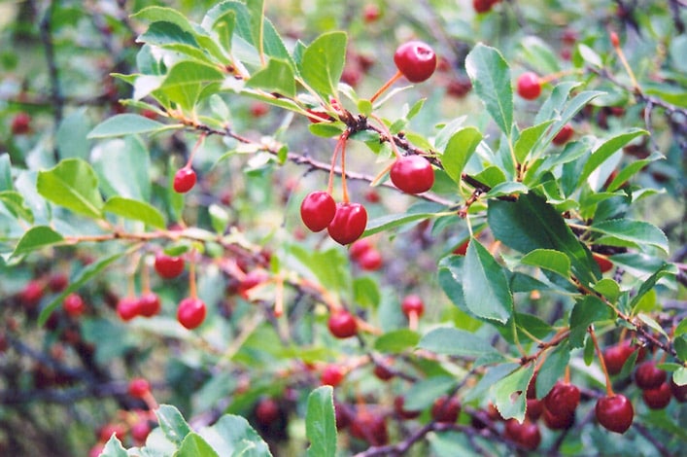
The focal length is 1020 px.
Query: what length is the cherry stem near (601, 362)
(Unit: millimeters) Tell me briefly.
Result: Probably 29 mm.
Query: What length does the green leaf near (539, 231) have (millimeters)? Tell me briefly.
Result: Maybe 47 mm.
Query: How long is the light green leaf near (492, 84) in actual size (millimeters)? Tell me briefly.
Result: I make the light green leaf near (492, 84) about 37 mm.
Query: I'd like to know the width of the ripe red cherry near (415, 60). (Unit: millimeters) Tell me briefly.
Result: Probably around 15 mm.
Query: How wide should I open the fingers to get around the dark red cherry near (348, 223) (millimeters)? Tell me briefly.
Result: Somewhere near 16 mm.
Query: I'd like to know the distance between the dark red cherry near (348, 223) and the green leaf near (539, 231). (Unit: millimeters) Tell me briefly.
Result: Close to 70 mm.
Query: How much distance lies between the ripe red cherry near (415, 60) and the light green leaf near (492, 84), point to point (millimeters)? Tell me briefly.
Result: Somewhere around 37 mm.
